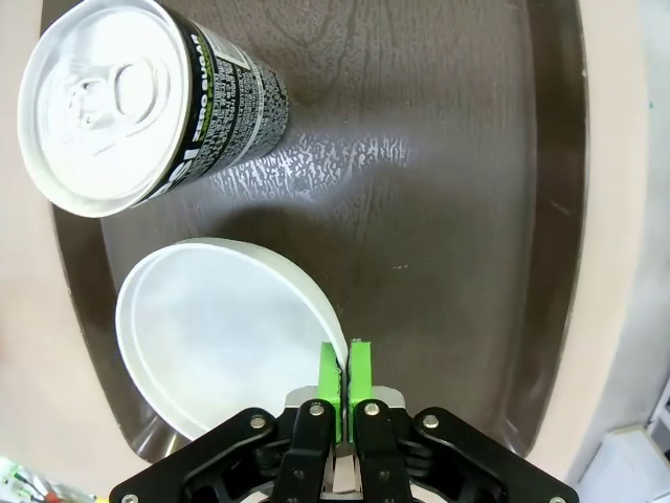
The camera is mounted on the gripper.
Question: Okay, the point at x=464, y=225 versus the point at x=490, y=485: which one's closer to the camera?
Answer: the point at x=490, y=485

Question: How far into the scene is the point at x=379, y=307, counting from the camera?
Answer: 0.207 metres

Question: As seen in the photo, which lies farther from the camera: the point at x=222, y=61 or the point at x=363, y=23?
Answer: the point at x=363, y=23

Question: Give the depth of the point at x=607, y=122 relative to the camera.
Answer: 0.169 metres

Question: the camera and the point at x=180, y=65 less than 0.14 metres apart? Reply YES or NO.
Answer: YES

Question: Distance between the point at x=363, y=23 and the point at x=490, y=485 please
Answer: 0.189 metres

